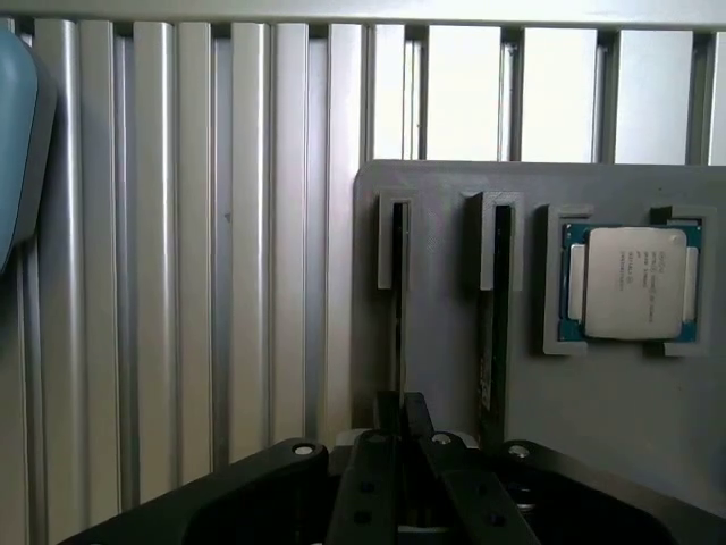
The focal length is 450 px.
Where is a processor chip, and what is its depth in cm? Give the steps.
Location: (636, 263)
Edges: (633, 339), (637, 227)
Apparent span = sqrt((637 - 633)^2 + (339 - 227)^2) = 112 px
Actual span ≈ 4.2 cm
Depth = focal length * actual span / apparent span = 450 * 4.2 / 112 = 16.9 cm
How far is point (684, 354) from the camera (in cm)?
17.0
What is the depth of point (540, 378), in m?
0.182
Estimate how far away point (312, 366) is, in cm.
19.0
